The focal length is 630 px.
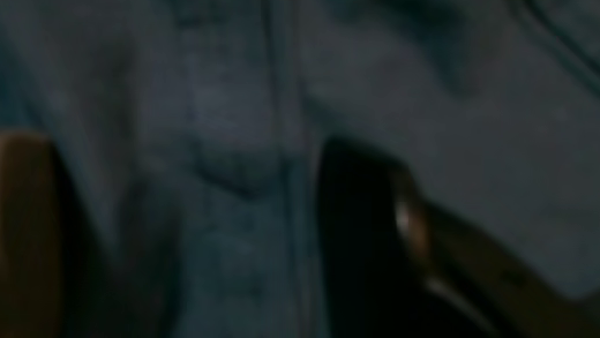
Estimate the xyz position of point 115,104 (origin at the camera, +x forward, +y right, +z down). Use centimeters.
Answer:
(10.4, -3.1, -1.1)

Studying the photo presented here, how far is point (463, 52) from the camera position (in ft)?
0.41

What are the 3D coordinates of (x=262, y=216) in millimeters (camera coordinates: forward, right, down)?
(110, -7, 8)

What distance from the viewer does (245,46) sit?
0.360 feet

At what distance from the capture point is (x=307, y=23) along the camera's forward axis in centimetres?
11.5

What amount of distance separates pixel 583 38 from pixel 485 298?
0.07 meters

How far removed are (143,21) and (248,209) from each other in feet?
0.12

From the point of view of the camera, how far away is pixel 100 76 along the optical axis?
0.10 m

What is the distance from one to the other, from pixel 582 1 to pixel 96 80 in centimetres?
8.9

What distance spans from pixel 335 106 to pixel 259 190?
0.068 ft

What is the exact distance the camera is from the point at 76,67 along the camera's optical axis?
0.337ft

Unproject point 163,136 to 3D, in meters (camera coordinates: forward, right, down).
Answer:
(0.106, -0.023, -0.005)

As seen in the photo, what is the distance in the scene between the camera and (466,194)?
0.12 m

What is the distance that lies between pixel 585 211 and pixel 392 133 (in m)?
0.04

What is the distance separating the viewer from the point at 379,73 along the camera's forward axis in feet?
0.39

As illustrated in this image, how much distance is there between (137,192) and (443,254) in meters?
0.05

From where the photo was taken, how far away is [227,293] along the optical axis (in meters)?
0.11

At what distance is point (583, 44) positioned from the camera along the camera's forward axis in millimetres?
130
